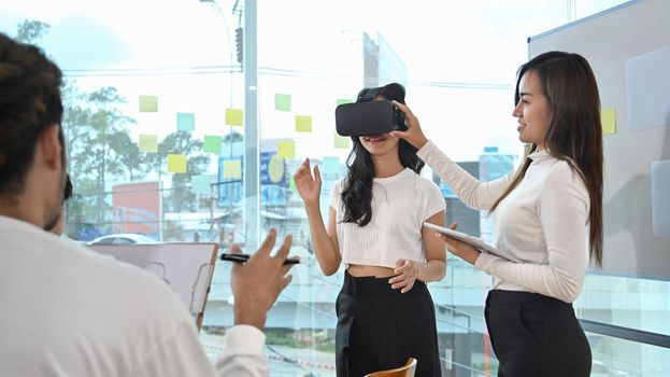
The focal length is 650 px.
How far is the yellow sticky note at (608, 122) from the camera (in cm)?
249.6
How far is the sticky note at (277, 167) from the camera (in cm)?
359.8
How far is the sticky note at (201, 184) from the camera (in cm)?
357.4
